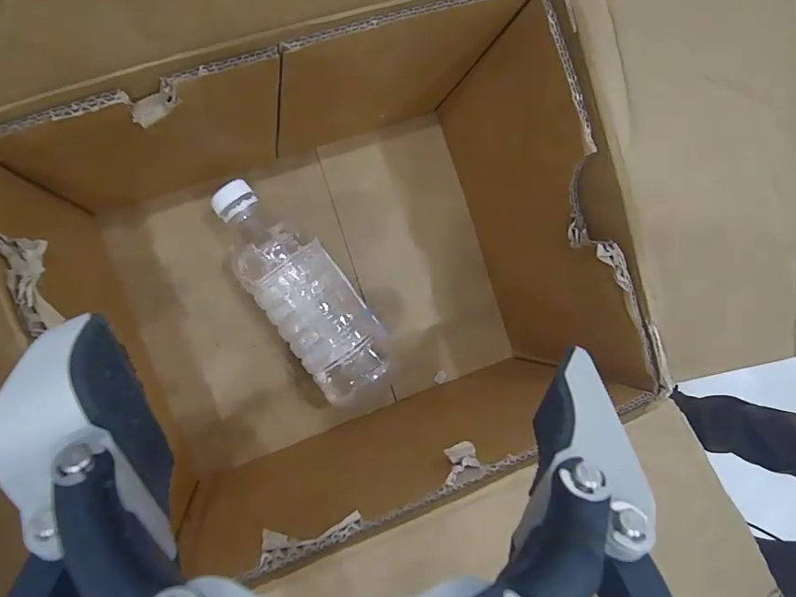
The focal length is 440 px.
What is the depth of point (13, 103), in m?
0.176
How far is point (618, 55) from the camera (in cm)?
21.7
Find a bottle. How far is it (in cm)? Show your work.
Location: (295, 282)
Opposite edges: (224, 186), (371, 385)
Size in the image = √((371 − 224)² + (385 − 186)²) = 247 px
Real size ≈ 17.6 cm
Depth = focal length × real size / size in the image = 440 × 17.6 / 247 = 31.4 cm
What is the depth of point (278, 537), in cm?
22.2
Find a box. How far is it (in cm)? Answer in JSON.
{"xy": [638, 163], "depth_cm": 22.6}
